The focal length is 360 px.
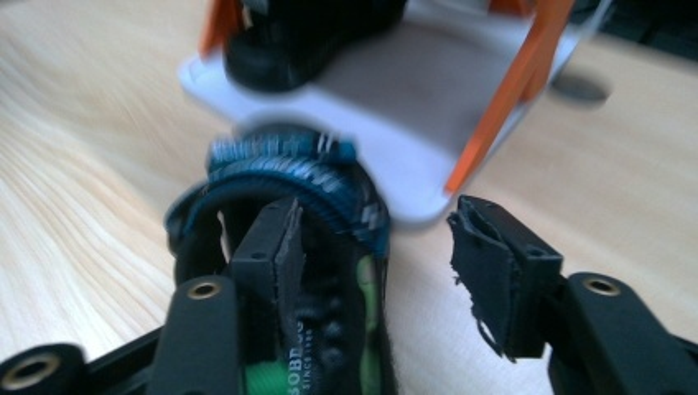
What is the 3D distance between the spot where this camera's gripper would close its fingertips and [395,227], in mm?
94

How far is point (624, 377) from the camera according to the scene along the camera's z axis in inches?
1.84

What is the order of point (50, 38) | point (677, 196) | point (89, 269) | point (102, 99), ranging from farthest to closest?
1. point (50, 38)
2. point (102, 99)
3. point (677, 196)
4. point (89, 269)

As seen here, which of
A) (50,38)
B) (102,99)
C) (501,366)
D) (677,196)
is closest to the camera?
(501,366)

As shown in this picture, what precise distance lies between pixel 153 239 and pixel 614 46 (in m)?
0.404

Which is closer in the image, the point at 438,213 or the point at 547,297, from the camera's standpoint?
the point at 547,297

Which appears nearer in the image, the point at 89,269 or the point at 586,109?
the point at 89,269

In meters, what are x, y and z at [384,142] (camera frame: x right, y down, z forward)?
(0.024, -0.037, 0.232)

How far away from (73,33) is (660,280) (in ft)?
1.678

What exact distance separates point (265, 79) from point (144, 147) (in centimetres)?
9.9

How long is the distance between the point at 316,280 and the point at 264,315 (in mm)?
54

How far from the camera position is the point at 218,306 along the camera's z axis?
0.062 metres

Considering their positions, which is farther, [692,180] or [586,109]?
[586,109]

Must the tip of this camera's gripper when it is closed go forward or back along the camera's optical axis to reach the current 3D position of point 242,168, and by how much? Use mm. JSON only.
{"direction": "forward", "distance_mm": 21}

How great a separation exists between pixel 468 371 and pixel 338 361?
0.259 ft

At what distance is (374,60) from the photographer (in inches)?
11.57

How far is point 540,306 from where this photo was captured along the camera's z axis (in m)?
0.073

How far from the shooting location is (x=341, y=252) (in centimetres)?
12.2

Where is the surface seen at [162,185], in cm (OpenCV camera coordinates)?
(-12.0, -0.9, 23.0)

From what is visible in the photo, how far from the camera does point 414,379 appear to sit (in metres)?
0.158

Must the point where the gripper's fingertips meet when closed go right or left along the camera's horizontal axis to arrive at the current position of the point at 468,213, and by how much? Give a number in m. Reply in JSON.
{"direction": "right", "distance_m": 0.024}

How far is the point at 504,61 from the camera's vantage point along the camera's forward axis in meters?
0.289

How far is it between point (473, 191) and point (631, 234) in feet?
0.292

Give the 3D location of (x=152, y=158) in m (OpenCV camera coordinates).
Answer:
(-0.134, -0.027, 0.244)

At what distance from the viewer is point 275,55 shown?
25.8 centimetres

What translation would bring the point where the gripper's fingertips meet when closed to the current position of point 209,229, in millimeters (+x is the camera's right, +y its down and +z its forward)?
(-61, 3, 22)

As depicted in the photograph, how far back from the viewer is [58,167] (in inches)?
9.54
